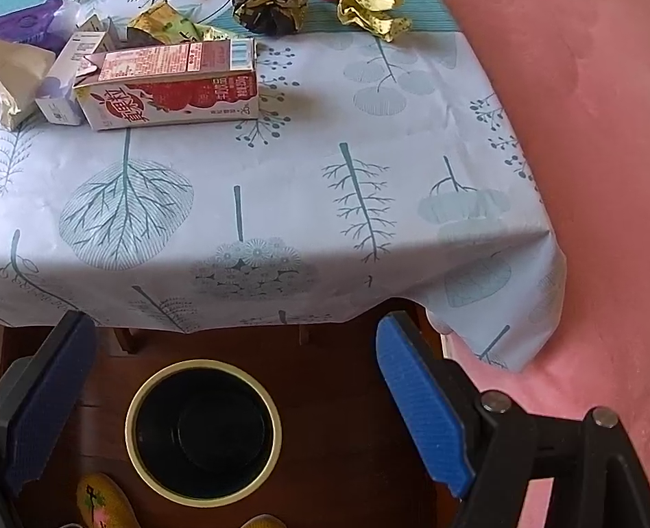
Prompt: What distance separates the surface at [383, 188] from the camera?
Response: 29 cm

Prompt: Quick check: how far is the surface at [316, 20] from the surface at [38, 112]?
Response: 28 cm

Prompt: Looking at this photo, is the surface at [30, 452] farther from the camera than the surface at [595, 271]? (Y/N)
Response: N

